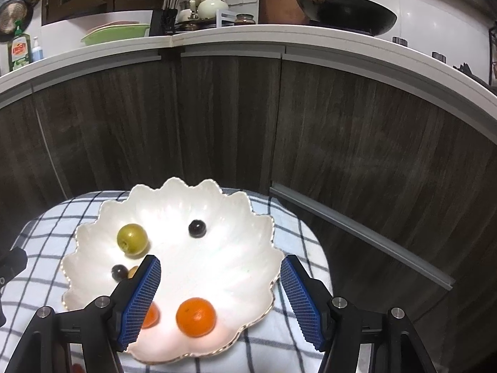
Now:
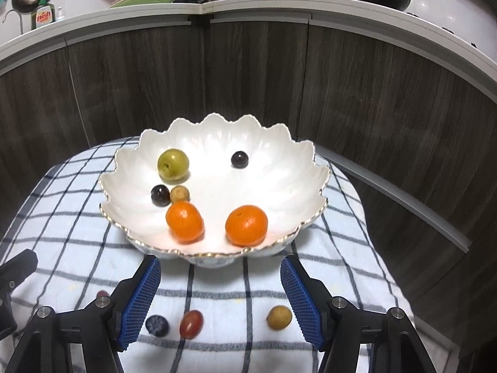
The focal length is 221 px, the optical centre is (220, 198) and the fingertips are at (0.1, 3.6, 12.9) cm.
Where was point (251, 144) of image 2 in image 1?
[209, 215]
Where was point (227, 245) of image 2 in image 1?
[179, 332]
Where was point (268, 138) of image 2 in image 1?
[227, 211]
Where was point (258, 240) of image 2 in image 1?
[207, 332]
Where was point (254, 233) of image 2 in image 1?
[200, 328]
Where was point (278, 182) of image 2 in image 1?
[235, 259]
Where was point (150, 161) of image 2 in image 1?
[110, 232]
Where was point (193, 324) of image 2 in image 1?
out of view
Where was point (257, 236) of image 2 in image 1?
[206, 329]
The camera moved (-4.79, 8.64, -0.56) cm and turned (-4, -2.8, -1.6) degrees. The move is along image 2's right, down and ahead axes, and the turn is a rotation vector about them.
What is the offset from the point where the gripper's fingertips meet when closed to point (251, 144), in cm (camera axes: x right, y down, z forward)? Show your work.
In image 1: (209, 215)
Lens distortion: small
With the camera's turn undone = (209, 215) rotated by (4, 2.8, 1.6) degrees = (220, 199)
Shift in y = 199 - 144 = 55 px
Pixels from centre = 199 - 198 = 1 px
Depth = (focal length × move down - pixels from centre × move ahead) / shift = (221 × 8.64 - 1 × (-0.56)) / 55 = (1909.44 - (-0.56)) / 55 = 1910 / 55 = 34.7 cm
Right of the camera ≈ 4.9 cm
Down from the camera ≈ -8.7 cm
Offset = (right, down, depth) - fingertips = (4.9, -8.7, 34.7) - (0.1, 3.6, 12.9) = (4.8, -12.3, 21.8) cm
Between the fingers? no
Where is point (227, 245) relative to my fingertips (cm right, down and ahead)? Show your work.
In image 1: (179, 332)
Lens distortion: too large to triangulate
Depth by eye ≈ 23.6 cm
Right of the camera ≈ 0.8 cm
Down from the camera ≈ 5.2 cm
Offset = (right, down, depth) - fingertips = (0.8, 5.2, 23.6) - (0.1, 3.6, 12.9) = (0.7, 1.6, 10.7) cm
Between the fingers? no
